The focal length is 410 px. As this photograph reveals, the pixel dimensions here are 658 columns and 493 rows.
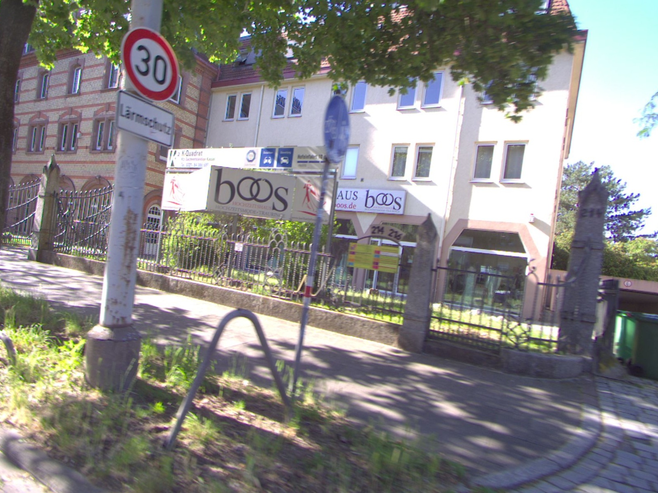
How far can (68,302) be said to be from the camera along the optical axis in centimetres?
675

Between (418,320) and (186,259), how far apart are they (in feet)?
27.4

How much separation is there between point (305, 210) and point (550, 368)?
5.59 m

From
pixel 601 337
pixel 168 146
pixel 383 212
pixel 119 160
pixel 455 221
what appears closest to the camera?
pixel 168 146

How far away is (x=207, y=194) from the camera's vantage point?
367 inches

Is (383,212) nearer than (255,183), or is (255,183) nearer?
(255,183)

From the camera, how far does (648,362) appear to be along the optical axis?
6387 mm

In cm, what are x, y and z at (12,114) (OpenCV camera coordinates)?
(-418, -169, 517)

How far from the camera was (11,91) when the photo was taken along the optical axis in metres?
5.15

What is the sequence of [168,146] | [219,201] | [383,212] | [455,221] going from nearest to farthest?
1. [168,146]
2. [219,201]
3. [455,221]
4. [383,212]

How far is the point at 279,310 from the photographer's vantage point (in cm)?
755

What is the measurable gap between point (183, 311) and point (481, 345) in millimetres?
5046

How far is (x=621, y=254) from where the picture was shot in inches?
1113

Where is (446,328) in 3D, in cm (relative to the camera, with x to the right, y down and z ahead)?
(204, 139, 720)

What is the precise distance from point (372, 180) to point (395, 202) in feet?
5.21

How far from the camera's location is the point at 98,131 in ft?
69.3

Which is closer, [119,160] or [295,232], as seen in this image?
[295,232]

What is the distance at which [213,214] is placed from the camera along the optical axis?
34.4ft

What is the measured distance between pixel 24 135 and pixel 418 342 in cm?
2854

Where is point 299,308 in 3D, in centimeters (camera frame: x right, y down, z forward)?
(-54, 109, 734)

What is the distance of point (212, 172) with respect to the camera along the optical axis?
931cm

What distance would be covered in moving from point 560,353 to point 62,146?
2614cm

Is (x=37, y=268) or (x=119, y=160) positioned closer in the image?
(x=37, y=268)
